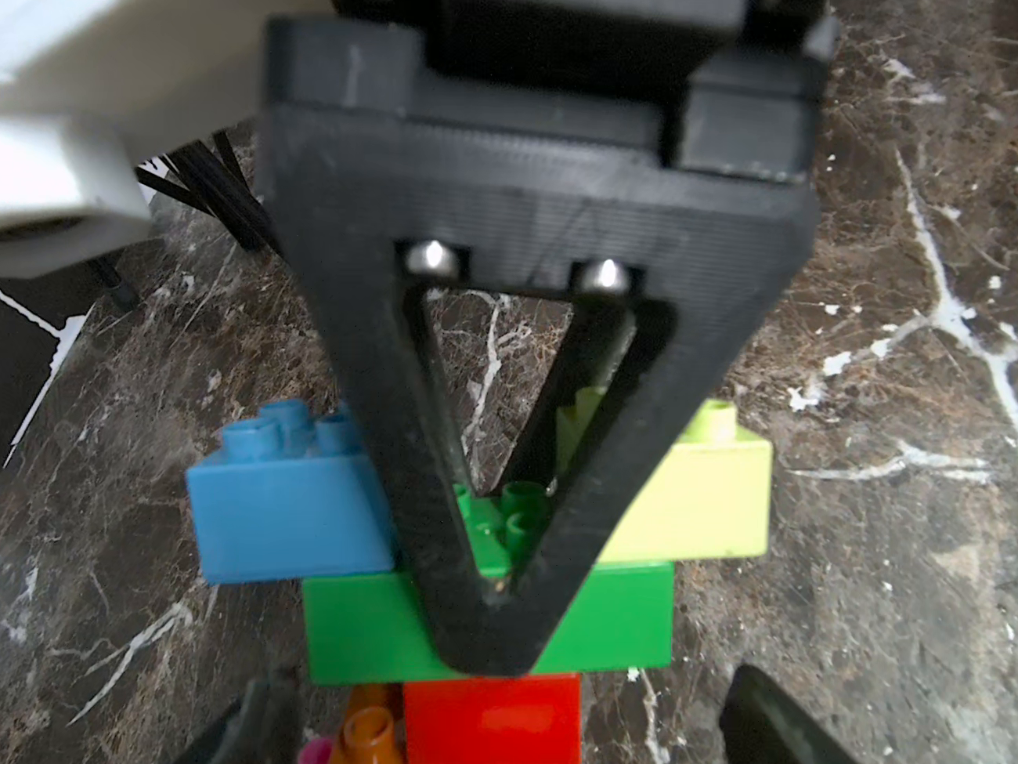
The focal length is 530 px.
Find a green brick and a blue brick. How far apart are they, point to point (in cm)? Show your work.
Green brick: at (366, 625), depth: about 8.7 cm
Blue brick: at (287, 494), depth: about 8.3 cm
Gap in the image plane: about 2.4 cm
Depth gap = 8.7 - 8.3 = 0.4 cm
Total distance = sqrt(gap in the image plane^2 + depth gap^2) = sqrt(2.4^2 + 0.4^2) = 2.4 cm
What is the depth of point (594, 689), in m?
0.217
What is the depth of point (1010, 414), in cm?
21.6
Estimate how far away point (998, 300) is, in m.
0.237
